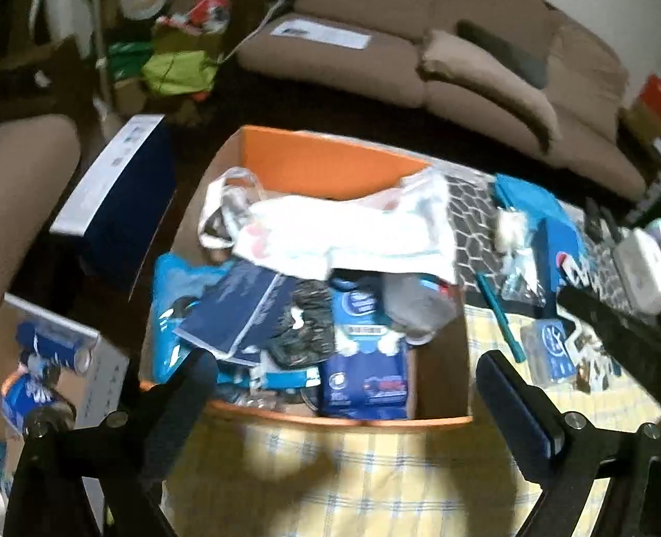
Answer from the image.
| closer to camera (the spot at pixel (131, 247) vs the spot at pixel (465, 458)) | spot at pixel (465, 458) |
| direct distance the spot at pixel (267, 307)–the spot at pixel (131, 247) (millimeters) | 627 |
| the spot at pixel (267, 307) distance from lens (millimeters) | 229 |
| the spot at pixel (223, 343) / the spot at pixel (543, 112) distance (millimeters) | 1089 |
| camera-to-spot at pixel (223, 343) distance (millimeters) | 187 |
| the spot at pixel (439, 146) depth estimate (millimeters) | 1000 |
